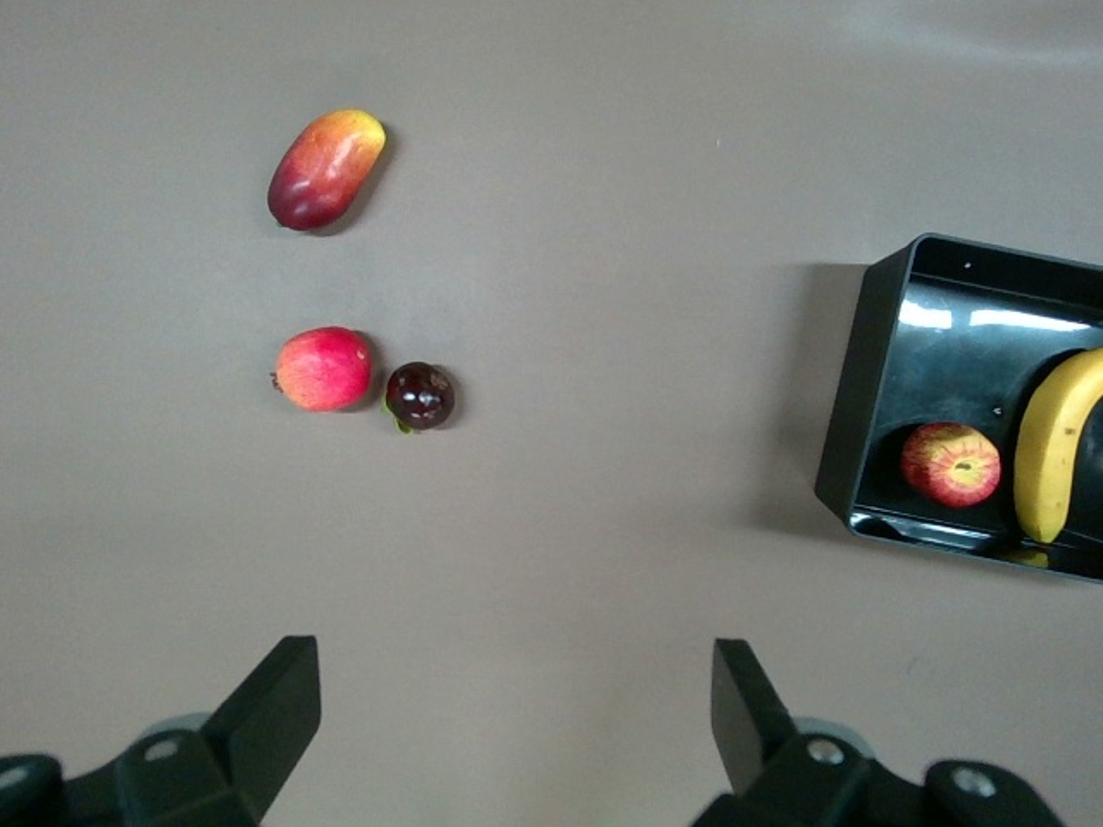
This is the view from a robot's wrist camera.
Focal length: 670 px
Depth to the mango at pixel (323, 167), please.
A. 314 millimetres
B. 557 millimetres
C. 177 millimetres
B.
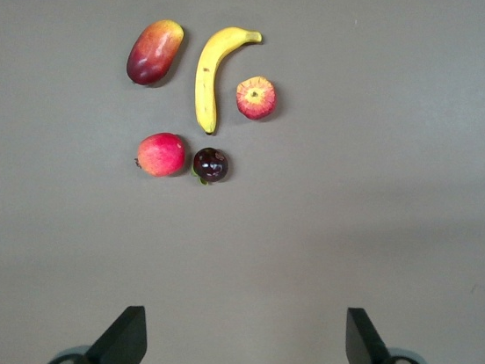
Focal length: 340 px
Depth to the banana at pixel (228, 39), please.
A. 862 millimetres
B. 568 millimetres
B.
